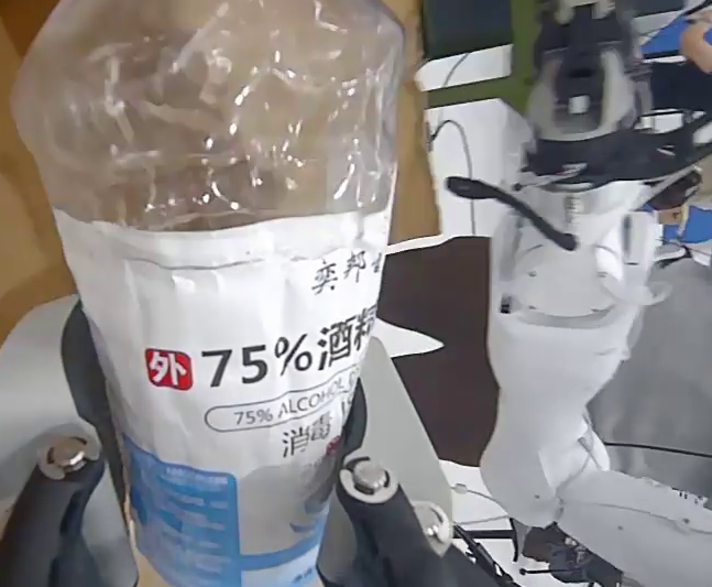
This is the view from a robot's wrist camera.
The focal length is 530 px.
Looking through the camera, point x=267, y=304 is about 7.9 cm away.
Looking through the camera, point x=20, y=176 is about 33.5 cm away.
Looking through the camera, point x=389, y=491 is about 8.9 cm away.
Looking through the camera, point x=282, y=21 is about 7.1 cm away.
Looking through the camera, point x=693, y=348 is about 78.8 cm away.
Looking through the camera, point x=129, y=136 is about 6.7 cm away.
